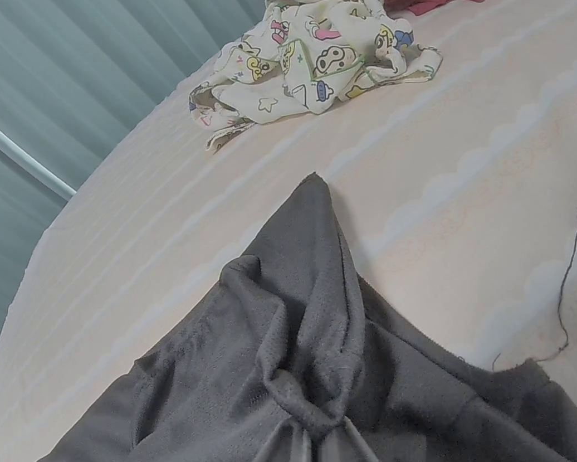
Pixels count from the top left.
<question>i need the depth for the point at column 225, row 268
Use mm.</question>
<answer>175 millimetres</answer>
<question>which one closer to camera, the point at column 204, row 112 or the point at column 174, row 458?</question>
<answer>The point at column 174, row 458</answer>
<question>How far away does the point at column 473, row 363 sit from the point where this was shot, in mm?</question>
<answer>95 millimetres</answer>
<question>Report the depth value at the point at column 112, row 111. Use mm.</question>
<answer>1267 millimetres</answer>
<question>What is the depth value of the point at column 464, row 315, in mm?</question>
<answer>109 millimetres</answer>
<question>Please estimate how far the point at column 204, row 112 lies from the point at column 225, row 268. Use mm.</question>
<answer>273 millimetres</answer>
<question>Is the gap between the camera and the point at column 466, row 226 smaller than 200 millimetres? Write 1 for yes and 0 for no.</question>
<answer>1</answer>
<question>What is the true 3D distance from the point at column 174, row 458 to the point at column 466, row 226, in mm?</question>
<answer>194 millimetres</answer>
